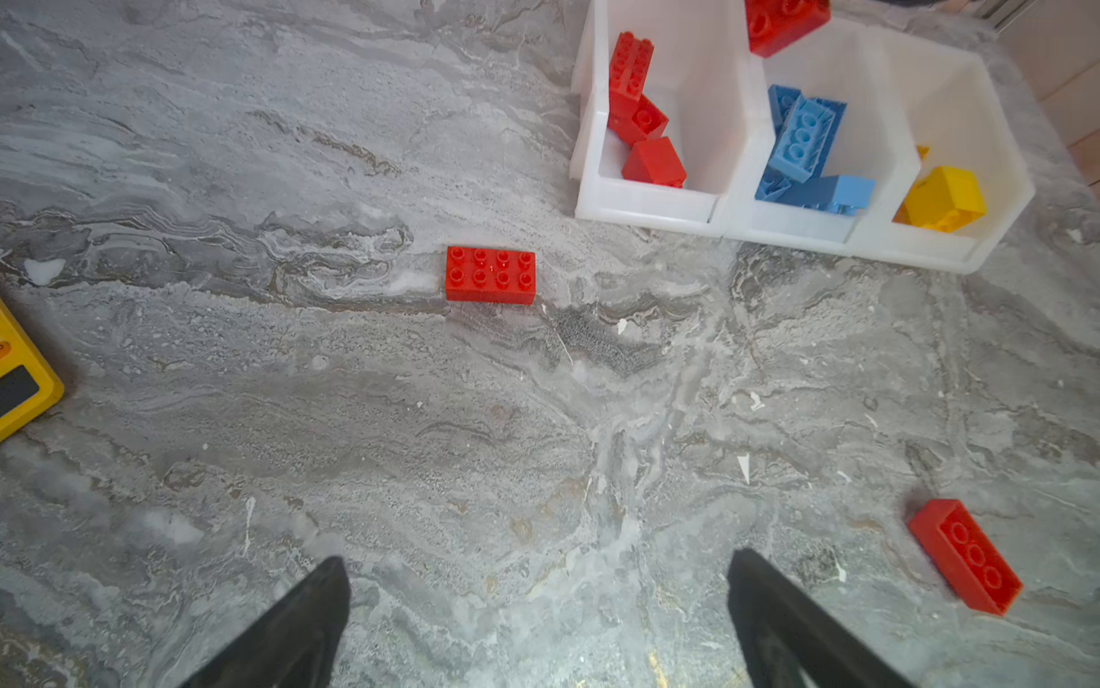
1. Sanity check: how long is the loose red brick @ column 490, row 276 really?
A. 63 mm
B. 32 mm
A. 63 mm
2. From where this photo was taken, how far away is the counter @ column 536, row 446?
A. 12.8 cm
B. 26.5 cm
B. 26.5 cm
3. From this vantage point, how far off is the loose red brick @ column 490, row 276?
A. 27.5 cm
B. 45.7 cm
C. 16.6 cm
A. 27.5 cm
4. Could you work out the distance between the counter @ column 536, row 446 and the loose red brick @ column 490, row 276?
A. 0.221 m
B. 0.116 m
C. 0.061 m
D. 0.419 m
B. 0.116 m
